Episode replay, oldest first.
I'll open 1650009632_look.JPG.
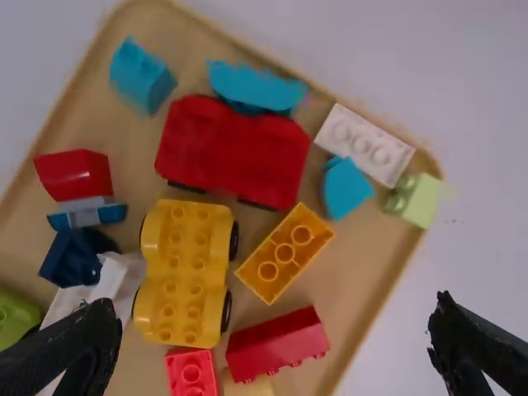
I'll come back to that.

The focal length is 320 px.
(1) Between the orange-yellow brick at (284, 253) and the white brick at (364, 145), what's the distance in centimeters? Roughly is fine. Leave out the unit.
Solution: 9
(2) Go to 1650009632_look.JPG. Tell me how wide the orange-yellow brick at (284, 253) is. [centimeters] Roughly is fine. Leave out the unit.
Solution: 3
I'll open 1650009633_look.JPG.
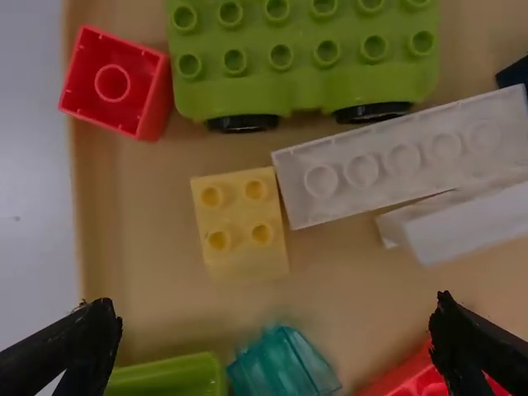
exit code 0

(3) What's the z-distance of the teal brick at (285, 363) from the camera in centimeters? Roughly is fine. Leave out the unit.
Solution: 14
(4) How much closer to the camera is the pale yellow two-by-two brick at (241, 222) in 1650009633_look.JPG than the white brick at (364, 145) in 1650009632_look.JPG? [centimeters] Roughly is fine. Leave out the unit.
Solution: 11
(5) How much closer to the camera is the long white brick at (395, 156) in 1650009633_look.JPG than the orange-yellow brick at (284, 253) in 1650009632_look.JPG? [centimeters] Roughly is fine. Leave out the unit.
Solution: 9
